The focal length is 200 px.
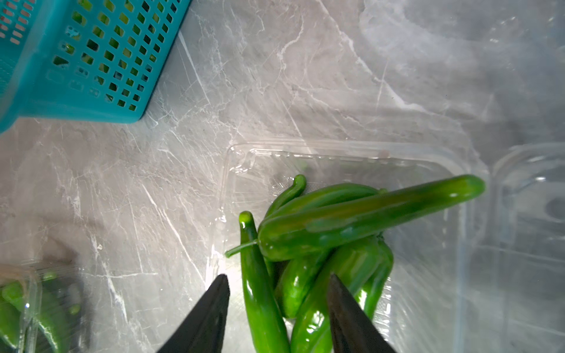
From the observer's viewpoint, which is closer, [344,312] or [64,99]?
[344,312]

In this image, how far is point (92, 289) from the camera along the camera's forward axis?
0.760 ft

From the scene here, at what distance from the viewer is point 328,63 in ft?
0.567

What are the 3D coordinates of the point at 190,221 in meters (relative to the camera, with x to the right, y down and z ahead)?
(-0.086, 0.046, 0.199)

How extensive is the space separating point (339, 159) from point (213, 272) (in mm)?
150

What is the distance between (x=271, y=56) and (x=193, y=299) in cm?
23.0

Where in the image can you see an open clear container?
(351,152)

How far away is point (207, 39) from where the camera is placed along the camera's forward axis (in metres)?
0.216

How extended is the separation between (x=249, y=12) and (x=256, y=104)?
0.307ft

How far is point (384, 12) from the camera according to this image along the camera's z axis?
0.163 meters

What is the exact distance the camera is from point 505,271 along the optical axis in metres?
0.125

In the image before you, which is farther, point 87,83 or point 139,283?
point 139,283

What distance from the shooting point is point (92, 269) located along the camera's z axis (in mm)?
235

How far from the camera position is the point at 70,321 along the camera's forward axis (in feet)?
0.726

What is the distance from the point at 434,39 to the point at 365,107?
0.220 ft

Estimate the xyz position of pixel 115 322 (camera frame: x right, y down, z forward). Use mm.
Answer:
(-176, 153, 216)

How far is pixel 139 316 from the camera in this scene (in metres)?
0.207
